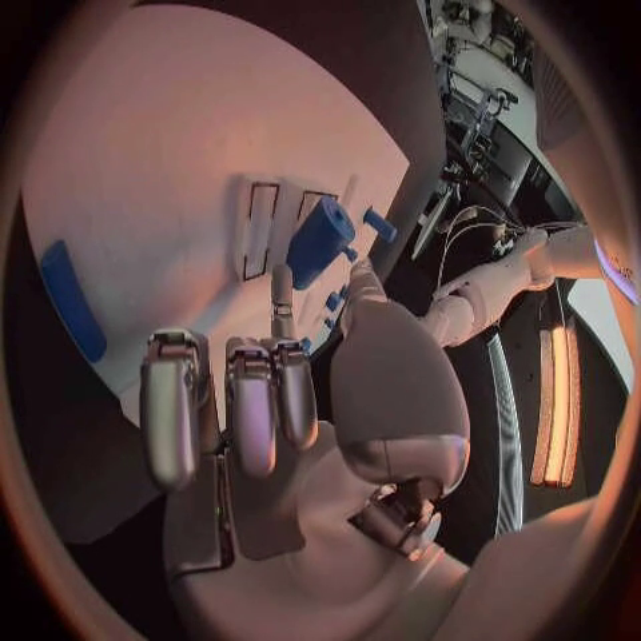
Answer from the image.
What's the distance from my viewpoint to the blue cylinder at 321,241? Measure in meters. 0.114
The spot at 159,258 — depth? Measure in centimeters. 7.1
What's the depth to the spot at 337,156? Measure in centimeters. 12.3
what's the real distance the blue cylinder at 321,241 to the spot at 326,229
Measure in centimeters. 0.8
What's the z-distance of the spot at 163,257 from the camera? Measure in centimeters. 7.3
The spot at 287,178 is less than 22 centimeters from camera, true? yes
